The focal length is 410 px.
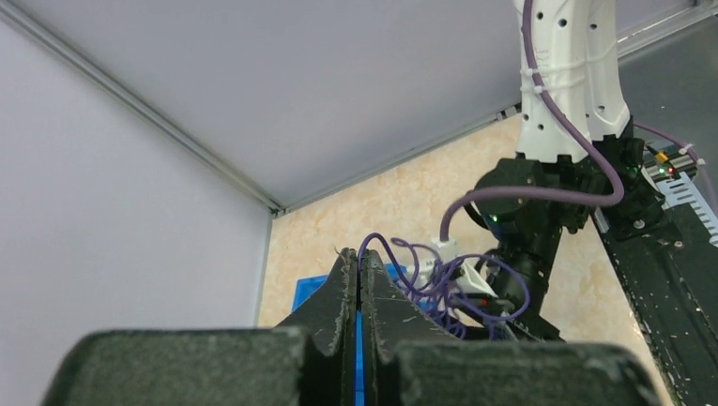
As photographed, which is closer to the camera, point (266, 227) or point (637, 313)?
point (637, 313)

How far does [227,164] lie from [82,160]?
13.16 inches

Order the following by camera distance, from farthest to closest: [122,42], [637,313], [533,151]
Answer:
[122,42]
[637,313]
[533,151]

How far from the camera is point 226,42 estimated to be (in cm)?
77.2

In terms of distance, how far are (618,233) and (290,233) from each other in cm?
70.5

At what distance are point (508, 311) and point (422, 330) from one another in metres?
0.288

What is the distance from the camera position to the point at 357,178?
0.992 m

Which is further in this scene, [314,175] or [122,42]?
[314,175]

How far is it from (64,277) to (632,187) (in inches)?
34.71

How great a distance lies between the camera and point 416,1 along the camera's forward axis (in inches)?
27.99

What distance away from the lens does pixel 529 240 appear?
14.85 inches

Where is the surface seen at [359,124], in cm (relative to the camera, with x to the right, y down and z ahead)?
(0.2, -17.9, 92.6)

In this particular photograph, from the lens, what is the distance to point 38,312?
23.81 inches

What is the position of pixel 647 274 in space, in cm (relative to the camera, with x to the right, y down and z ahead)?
(38.9, 9.6, 53.9)

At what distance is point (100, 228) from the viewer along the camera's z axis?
727 mm

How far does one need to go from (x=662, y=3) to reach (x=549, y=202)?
595 millimetres

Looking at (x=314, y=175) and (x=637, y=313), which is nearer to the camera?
(x=637, y=313)

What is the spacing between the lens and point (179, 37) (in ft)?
2.506

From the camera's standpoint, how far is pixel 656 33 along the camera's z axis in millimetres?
724

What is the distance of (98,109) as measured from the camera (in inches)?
31.65

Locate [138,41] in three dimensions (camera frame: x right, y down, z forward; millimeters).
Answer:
(-420, -308, 771)

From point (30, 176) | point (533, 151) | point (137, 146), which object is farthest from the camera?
point (137, 146)

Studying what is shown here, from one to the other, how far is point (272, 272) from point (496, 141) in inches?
23.28
